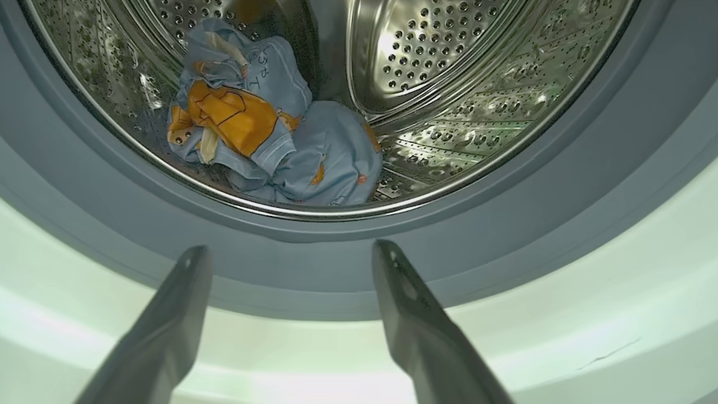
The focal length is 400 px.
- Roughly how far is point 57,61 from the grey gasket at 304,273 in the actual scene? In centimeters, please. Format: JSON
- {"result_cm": 17.9}
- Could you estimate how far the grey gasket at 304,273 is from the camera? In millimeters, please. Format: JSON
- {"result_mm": 244}
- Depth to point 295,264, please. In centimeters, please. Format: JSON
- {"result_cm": 24.7}
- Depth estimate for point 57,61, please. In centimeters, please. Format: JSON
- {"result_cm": 18.5}
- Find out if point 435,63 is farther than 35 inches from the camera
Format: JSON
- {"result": false}
